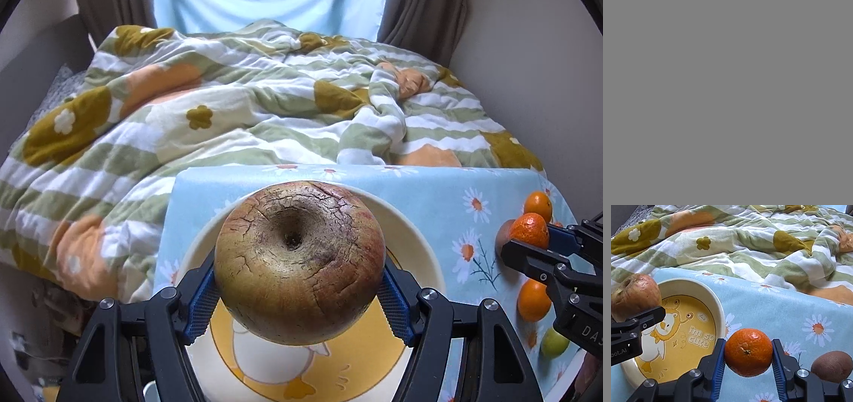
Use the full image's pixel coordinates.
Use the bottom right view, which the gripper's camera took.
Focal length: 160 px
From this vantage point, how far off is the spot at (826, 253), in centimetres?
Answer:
48.3 centimetres
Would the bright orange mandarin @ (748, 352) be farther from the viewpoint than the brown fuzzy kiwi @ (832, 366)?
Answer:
Nope
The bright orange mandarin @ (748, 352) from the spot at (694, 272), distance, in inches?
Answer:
11.3 inches
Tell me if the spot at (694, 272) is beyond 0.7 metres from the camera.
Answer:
Nope
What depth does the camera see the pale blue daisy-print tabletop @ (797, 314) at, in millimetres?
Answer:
235 millimetres
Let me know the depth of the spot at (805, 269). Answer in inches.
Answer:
16.5 inches
